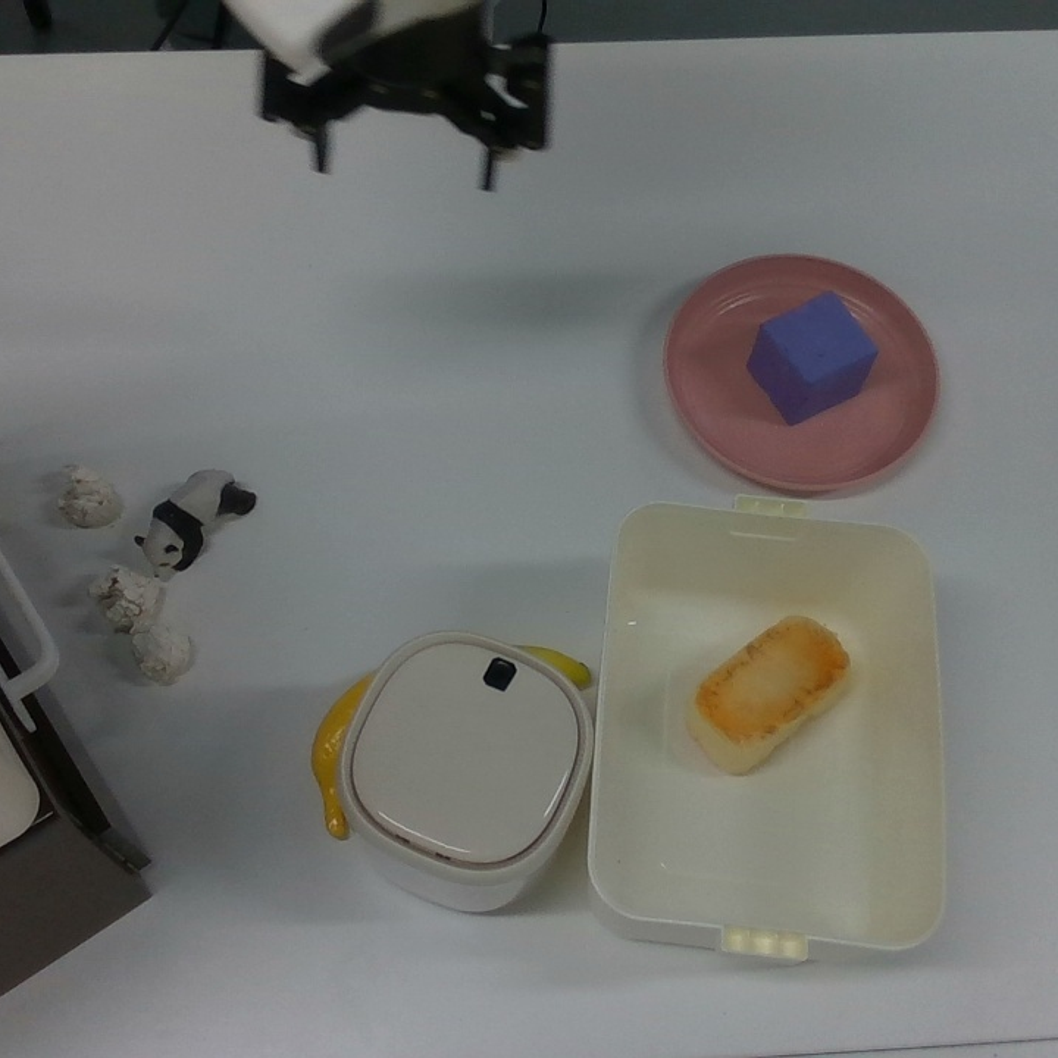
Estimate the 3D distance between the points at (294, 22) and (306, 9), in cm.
0.7
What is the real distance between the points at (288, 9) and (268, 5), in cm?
0.9
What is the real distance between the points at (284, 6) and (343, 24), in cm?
2.7
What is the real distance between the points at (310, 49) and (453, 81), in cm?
12.1
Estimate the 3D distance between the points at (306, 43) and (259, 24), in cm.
2.0
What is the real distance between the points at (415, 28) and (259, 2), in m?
0.08
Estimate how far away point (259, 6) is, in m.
0.53
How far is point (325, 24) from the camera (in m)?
0.53
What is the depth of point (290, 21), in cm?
52.5
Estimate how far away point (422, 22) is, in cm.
57.5
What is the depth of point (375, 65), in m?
0.60
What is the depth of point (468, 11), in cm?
59.0
